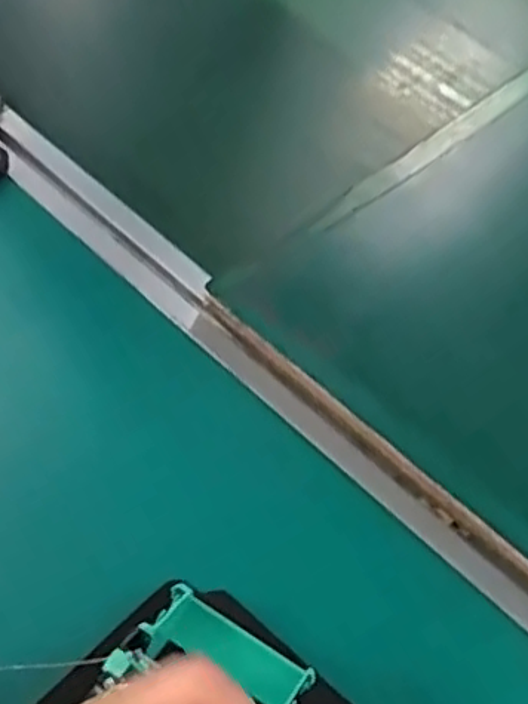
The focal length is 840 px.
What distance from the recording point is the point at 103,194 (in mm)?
570

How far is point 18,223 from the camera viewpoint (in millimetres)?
519

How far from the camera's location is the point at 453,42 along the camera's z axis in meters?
0.928

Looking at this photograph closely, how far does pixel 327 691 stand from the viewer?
0.352 metres

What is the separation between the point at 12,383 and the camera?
1.784 feet

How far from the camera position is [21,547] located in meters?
0.549

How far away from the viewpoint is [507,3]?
3.036ft

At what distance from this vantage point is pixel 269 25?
0.709 meters

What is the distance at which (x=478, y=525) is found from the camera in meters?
0.434
